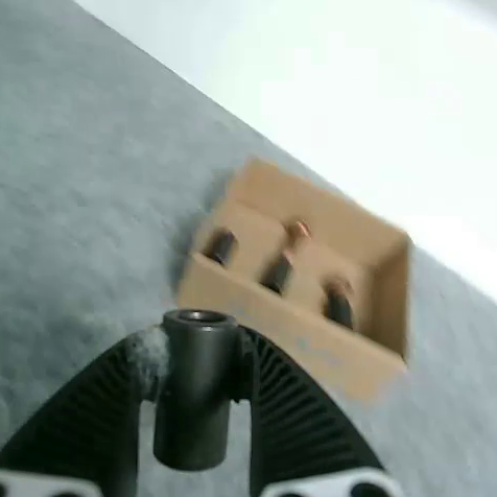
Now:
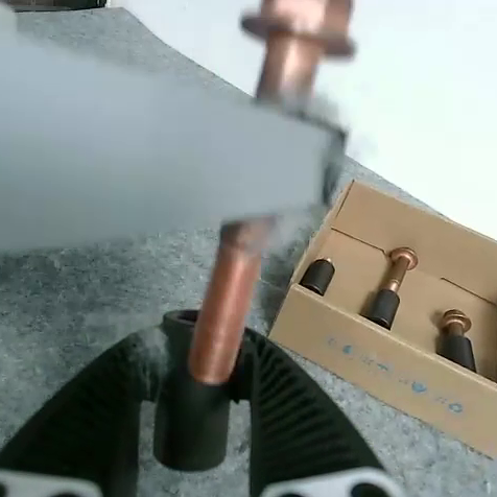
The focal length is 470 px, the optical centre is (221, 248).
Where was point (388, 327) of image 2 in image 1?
[282, 292]
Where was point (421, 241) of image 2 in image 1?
[314, 214]
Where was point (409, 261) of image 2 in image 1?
[303, 231]
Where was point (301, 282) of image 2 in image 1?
[202, 250]
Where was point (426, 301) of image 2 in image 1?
[315, 266]
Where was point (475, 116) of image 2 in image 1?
[366, 101]
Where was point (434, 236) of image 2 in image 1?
[325, 210]
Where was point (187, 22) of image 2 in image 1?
out of view
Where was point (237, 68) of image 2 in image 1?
[151, 36]
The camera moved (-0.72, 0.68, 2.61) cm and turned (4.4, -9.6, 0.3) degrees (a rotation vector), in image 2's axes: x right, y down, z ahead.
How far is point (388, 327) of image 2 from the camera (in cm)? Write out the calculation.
Same point in image 1: (282, 292)
Lens distortion: small
Corrected for the turn = (282, 292) rotated by (-4.4, 9.6, -0.3) degrees = (366, 331)
Disparity in x = 366 - 388 = -22 px
Pixels from centre = 366 - 221 = 145 px
Depth = (focal length × move right - pixels from centre × move ahead) / disparity = (470 × (-0.72) - 145 × 2.61) / (-22) = (-338.4 - 378.45) / (-22) = -716.85 / (-22) = 32.6 cm
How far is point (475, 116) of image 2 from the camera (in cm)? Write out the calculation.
Same point in image 1: (366, 101)
Lens distortion: small
Corrected for the turn = (366, 101) rotated by (-4.4, 9.6, -0.3) degrees = (453, 130)
Disparity in x = 453 - 475 = -22 px
Pixels from centre = 453 - 221 = 232 px
Depth = (focal length × move right - pixels from centre × move ahead) / disparity = (470 × (-0.72) - 232 × 2.61) / (-22) = (-338.4 - 605.52) / (-22) = -943.92 / (-22) = 42.9 cm
